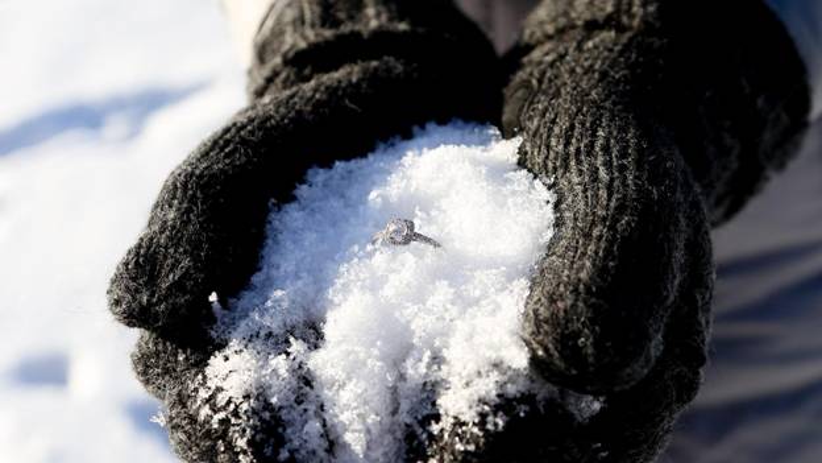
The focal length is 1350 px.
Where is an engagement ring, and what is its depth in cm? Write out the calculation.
Location: (402, 234)
Endpoints: (374, 235), (440, 244)
Size in the image = sqrt((440 - 374)^2 + (244 - 235)^2) = 67 px
Actual size: about 1.8 cm
Depth = focal length * actual size / size in the image = 1350 * 1.8 / 67 = 36.3 cm
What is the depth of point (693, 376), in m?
0.35
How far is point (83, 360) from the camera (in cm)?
48.5
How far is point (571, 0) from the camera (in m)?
0.45
